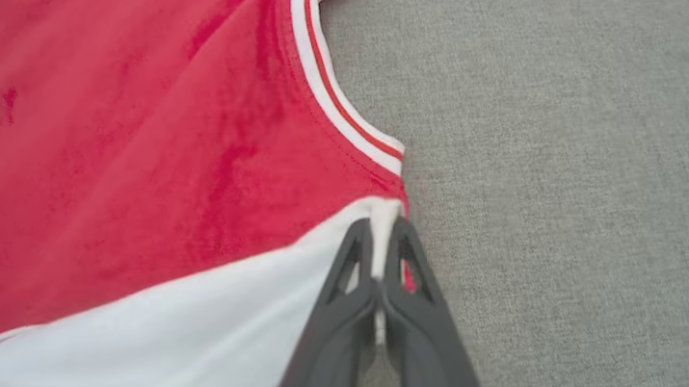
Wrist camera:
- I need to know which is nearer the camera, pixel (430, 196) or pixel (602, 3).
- Pixel (430, 196) is nearer.
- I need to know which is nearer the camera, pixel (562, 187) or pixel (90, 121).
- Pixel (562, 187) is nearer.
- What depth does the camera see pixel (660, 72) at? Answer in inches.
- About 9.4 inches from the camera.
